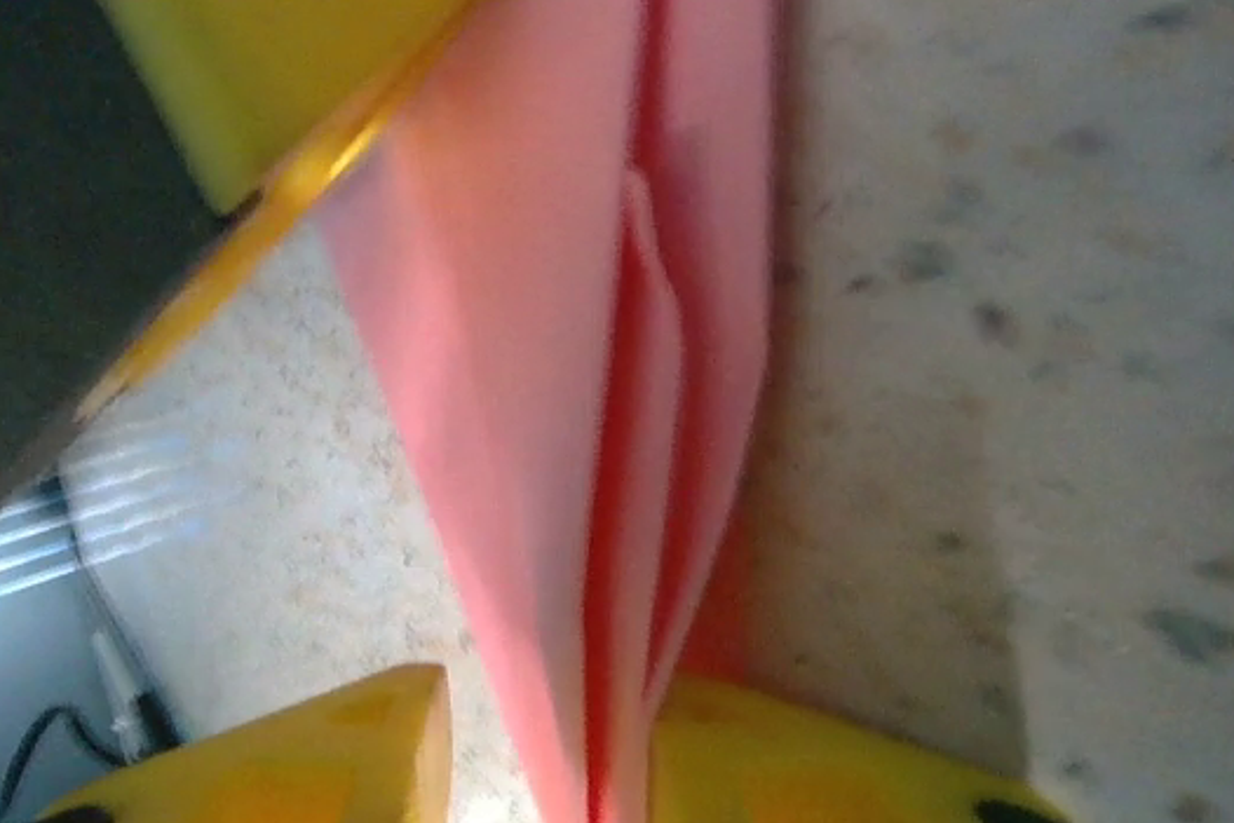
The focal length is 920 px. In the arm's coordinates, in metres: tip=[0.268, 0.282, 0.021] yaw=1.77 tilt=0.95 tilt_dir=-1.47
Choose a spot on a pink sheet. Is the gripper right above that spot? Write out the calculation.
Pink sheet: pixel (552, 240)
Going straight down, the gripper lands at: (595, 678)
Gap right in the image ≈ -0.009 m
Gap up in the image ≈ 0.045 m
Image right, in the arm's axes = (cos(yaw), sin(yaw)) = (cos(1.77), sin(1.77)) = (-0.198, 0.980)
Image up, in the arm's axes = (-sin(yaw), cos(yaw)) = (-0.980, -0.198)
Move = gap right · image right + gap up · image up = -0.009 · (-0.198, 0.980) + 0.045 · (-0.980, -0.198) = (-0.042, -0.018) m
Target = tip + move = (0.268, 0.282) + (-0.042, -0.018) = (0.226, 0.264) m
Length of the move = √((-0.042)² + (-0.018)²) = 0.046 m
Lined up (within 0.02 m)? 0.046 ≥ 0.02, so no
